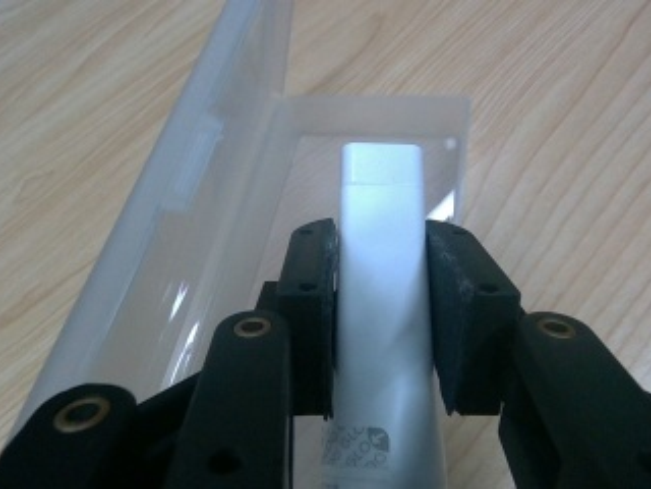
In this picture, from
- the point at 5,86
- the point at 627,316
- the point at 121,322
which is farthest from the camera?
the point at 5,86

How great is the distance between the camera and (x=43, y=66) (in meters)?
0.260

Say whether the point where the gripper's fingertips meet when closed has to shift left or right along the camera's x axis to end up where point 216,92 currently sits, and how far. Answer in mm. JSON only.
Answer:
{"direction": "left", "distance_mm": 33}

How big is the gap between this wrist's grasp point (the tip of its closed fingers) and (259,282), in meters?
0.058

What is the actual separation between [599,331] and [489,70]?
0.376ft

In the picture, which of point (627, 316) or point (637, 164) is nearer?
point (627, 316)

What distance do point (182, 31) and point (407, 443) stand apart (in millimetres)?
247

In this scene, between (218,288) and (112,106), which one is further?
(112,106)

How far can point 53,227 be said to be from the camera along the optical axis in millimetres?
195

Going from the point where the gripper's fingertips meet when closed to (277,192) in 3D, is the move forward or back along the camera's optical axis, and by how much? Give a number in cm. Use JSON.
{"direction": "forward", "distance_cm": 6.0}

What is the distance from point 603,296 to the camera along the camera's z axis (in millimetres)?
130

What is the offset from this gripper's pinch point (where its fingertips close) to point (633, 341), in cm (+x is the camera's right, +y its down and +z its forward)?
(7.5, 2.0, 0.9)

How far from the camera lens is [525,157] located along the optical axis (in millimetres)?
159

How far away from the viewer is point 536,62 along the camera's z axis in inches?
7.09

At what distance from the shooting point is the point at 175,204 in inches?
2.86

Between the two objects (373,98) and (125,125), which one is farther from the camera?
(125,125)

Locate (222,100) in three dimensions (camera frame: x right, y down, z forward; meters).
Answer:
(-0.019, -0.027, 0.084)

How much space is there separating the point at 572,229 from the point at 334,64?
12.7 cm

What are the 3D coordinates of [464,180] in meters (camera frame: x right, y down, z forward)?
(0.051, -0.023, 0.160)

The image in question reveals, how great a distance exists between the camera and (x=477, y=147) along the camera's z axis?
0.544 ft

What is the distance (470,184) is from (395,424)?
0.344 ft

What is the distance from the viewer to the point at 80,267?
0.593 ft

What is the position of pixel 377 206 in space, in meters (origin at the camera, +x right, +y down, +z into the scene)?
(0.010, -0.008, 0.088)

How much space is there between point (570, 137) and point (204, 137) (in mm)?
139

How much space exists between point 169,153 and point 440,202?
0.106 metres

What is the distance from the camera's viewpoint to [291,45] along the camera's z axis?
0.219 metres

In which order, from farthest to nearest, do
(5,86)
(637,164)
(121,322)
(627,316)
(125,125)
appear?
(5,86)
(125,125)
(637,164)
(627,316)
(121,322)
